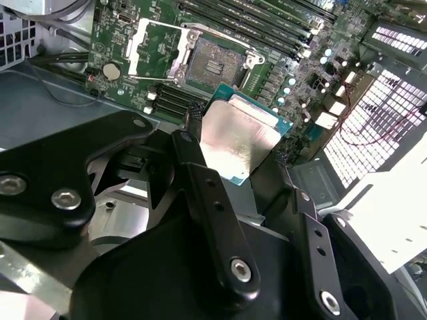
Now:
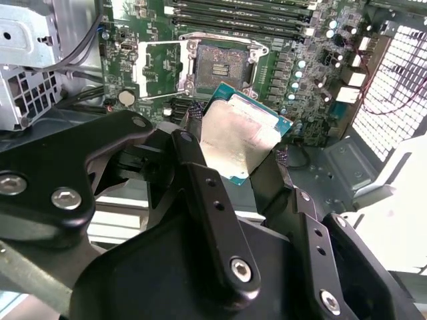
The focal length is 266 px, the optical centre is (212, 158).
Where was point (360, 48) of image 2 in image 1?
[346, 80]
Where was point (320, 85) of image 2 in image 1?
[304, 105]
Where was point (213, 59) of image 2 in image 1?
[210, 54]
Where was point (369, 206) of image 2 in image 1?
hidden
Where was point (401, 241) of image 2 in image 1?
hidden
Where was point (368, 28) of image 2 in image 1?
[357, 64]
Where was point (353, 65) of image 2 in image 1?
[336, 94]
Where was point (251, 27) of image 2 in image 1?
[253, 34]
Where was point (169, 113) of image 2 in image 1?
[152, 98]
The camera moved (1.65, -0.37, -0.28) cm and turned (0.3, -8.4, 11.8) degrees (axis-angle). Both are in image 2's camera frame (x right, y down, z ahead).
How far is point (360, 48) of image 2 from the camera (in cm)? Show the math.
Same point in image 1: (346, 80)
Lens distortion: small
Without the rotation = (346, 80) rotated by (-0.3, 8.4, -11.8) degrees = (377, 43)
Disparity in x = 377 - 360 = 17 px
Pixels from centre = 377 - 212 = 165 px
Depth = (focal length · move right - pixels from centre · move ahead) / disparity = (266 · 1.65 - 165 · (-0.28)) / 17 = (438.9 - (-46.2)) / 17 = 485.1 / 17 = 28.5 cm
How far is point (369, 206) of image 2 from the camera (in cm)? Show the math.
Same point in image 1: hidden, so can't triangulate
Depth by eye ≈ 24.1 cm
